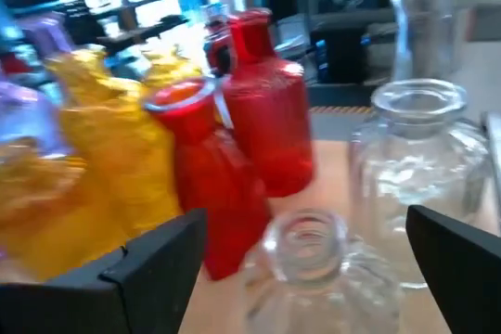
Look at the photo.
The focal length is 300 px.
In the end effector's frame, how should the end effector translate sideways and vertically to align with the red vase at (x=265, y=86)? left 0.8 in; up 1.5 in
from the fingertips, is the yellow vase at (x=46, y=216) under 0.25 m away yes
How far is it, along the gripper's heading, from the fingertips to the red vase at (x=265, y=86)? 3.9 in
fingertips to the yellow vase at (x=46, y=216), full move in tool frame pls left 5.5 in; down 1.1 in; forward 1.9 in
